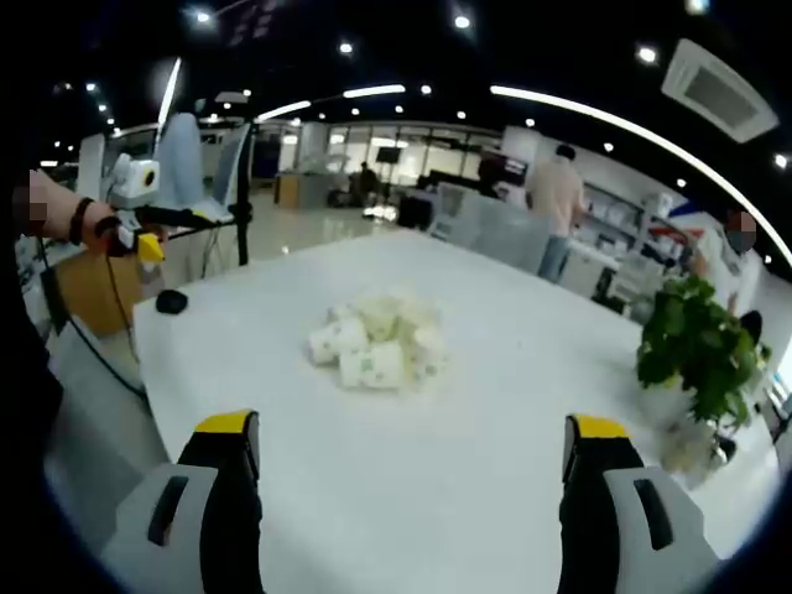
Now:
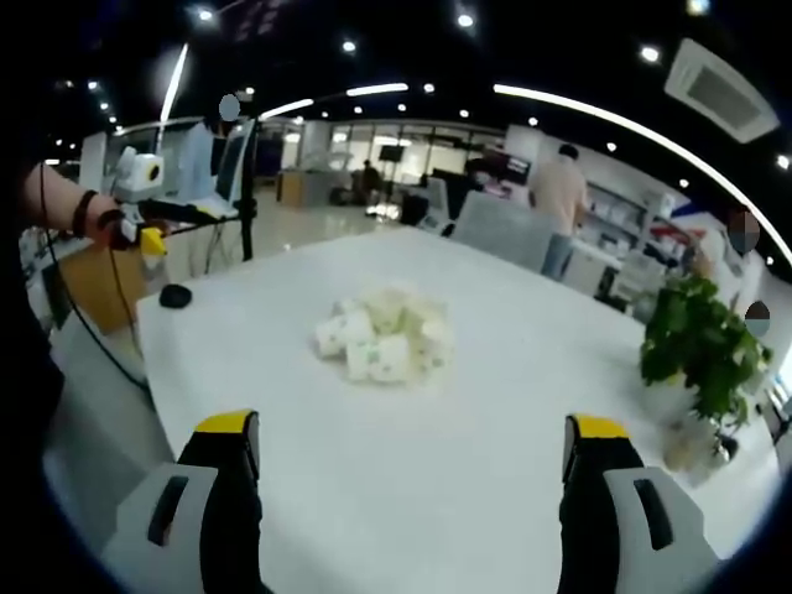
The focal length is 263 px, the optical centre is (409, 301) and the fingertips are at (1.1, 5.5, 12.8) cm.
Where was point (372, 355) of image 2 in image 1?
[365, 362]
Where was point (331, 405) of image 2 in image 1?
[324, 411]
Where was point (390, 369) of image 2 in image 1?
[383, 376]
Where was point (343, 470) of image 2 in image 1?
[337, 476]
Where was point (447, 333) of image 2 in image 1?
[440, 340]
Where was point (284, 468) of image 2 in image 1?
[283, 469]
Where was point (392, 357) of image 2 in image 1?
[386, 364]
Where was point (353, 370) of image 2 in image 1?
[346, 377]
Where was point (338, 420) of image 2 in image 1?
[332, 426]
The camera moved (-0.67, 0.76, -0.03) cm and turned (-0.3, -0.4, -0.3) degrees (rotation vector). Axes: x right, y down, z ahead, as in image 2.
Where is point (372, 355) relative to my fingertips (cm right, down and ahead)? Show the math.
Match in image 1: (365, 362)
Lens distortion: small
With the camera's turn undone = (365, 362) rotated by (0.3, 0.4, 0.3) degrees = (367, 360)
Parallax in x = 367 - 372 = -5 px, too small to triangulate
Depth ≈ 34.3 cm
Right of the camera ≈ -4.9 cm
Down from the camera ≈ 7.2 cm
From the fingertips = (right, down, depth) - fingertips = (-4.9, 7.2, 34.3) - (1.1, 5.5, 12.8) = (-6.0, 1.7, 21.5) cm
Is that point where the fingertips would close? no
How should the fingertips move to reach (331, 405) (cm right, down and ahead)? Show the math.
Match in image 1: (324, 411)
Lens distortion: small
With the camera's turn undone = (324, 411) rotated by (0.3, 0.4, 0.3) degrees = (326, 409)
Parallax in x = 326 - 331 = -5 px, too small to triangulate
Depth ≈ 31.5 cm
Right of the camera ≈ -10.2 cm
Down from the camera ≈ 13.7 cm
From the fingertips = (right, down, depth) - fingertips = (-10.2, 13.7, 31.5) - (1.1, 5.5, 12.8) = (-11.3, 8.2, 18.7) cm
Is that point where the fingertips would close? no
